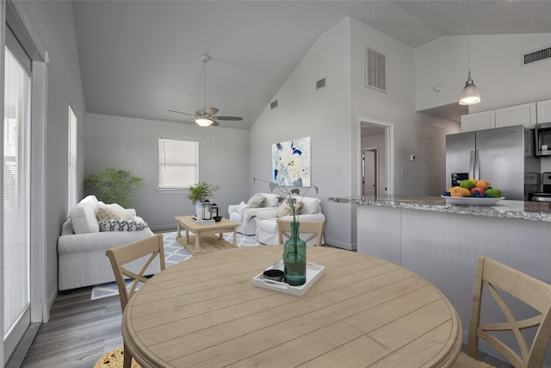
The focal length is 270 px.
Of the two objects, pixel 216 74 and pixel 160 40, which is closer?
pixel 160 40

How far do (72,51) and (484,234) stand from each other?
5009mm

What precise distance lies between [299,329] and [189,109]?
6.03 metres

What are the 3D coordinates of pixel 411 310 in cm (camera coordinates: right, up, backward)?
(44, -41, -89)

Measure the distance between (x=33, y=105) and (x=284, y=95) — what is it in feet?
15.0

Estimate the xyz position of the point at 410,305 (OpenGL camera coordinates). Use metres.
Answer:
(0.45, -0.41, -0.92)

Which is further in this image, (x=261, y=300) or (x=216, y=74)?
(x=216, y=74)

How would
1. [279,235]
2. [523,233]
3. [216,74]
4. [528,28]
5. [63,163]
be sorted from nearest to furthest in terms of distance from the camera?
[523,233] < [279,235] < [63,163] < [528,28] < [216,74]

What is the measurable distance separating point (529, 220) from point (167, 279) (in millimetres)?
1839

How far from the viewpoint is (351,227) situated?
4324mm

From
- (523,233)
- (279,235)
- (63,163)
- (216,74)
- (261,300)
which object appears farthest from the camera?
(216,74)

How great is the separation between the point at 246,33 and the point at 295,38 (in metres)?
0.89

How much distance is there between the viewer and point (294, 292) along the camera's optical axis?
100 centimetres

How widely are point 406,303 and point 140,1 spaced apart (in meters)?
4.71

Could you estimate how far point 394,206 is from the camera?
190 cm

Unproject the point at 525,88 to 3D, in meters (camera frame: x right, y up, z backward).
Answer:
(3.64, 1.39, -3.99)

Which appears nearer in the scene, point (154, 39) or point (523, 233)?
point (523, 233)

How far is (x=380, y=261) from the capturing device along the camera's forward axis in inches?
55.4

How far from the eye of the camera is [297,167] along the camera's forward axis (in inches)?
215

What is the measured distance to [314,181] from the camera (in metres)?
5.10

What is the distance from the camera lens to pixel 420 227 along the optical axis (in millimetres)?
2029

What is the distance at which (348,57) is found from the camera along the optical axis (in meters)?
4.30

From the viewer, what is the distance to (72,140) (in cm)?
402
